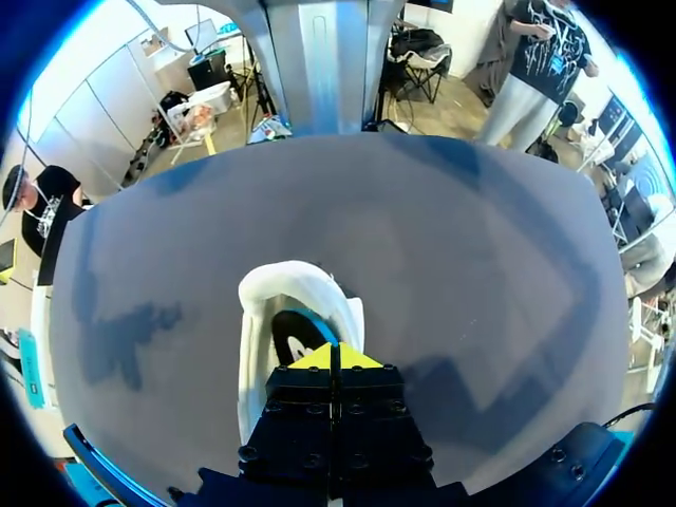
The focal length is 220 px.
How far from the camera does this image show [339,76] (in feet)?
1.360

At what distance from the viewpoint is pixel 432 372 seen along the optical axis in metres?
0.184

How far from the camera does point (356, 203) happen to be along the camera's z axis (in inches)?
9.85

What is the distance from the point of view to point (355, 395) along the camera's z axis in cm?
7.2

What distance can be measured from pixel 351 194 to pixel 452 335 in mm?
192

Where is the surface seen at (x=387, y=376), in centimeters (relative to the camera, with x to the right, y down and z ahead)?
(2.0, 4.7, 7.9)

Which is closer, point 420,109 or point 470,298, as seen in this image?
point 470,298

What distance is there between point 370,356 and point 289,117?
0.690 m

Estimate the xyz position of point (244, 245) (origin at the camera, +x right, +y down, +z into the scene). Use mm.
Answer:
(-103, -15, 237)

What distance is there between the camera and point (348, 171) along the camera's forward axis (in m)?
0.267

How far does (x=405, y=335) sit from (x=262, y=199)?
0.730ft

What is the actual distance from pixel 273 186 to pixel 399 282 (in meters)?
0.190

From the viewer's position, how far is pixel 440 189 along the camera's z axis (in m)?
0.255

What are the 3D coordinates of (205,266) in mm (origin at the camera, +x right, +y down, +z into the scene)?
(-153, 9, 230)

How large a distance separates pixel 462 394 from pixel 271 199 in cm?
30.9

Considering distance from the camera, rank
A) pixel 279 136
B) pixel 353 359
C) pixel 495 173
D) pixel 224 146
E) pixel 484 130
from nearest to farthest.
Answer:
pixel 353 359
pixel 495 173
pixel 279 136
pixel 484 130
pixel 224 146

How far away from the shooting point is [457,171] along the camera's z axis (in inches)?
10.50

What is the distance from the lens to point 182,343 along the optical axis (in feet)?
0.650

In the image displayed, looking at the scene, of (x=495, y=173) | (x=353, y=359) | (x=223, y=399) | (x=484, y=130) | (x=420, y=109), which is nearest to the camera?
(x=353, y=359)

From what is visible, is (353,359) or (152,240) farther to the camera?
(152,240)

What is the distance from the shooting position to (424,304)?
209mm

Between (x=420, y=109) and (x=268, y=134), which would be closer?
(x=268, y=134)

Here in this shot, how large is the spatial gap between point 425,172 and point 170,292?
1.188ft
